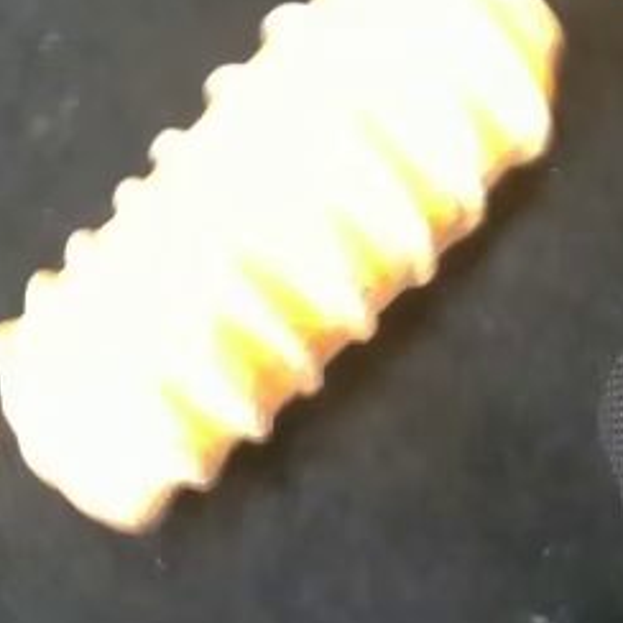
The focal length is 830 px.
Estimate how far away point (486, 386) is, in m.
0.191
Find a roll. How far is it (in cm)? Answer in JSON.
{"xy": [282, 228], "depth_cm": 16.7}
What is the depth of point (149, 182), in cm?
18.9
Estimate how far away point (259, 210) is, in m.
0.171
